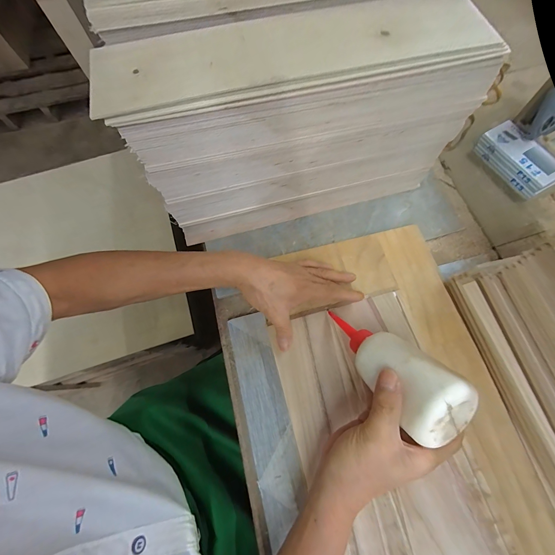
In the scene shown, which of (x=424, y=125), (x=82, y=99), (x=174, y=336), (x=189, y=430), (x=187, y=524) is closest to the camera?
(x=187, y=524)

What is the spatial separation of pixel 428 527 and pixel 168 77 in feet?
1.67

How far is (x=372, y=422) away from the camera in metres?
0.22

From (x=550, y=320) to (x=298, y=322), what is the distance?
9.80 inches

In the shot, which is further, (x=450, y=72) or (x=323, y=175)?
(x=323, y=175)

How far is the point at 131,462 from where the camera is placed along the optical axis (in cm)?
26.6

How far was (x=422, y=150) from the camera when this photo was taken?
359 mm

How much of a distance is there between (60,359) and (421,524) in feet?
2.30

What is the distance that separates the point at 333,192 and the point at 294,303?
0.18m

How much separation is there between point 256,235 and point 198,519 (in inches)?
14.74

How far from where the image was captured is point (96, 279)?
0.29m

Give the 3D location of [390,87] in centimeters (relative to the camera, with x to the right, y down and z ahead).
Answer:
(11.0, -18.5, 26.2)

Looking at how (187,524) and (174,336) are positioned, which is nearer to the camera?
(187,524)

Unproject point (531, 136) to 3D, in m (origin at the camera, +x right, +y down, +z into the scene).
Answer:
(0.397, -0.220, 0.419)

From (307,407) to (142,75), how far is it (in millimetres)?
378

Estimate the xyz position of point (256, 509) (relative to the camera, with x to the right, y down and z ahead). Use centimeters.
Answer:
(-2.4, 26.9, 31.2)

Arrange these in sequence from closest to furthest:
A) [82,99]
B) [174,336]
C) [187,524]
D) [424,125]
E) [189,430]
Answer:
[187,524] → [424,125] → [189,430] → [174,336] → [82,99]

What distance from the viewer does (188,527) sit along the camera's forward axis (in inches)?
10.27

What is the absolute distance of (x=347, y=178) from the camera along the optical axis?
14.76 inches

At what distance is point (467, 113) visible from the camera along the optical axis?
0.32m

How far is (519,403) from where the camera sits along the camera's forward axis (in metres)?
0.31

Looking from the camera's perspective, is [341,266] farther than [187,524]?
Yes

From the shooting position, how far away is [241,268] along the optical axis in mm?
317
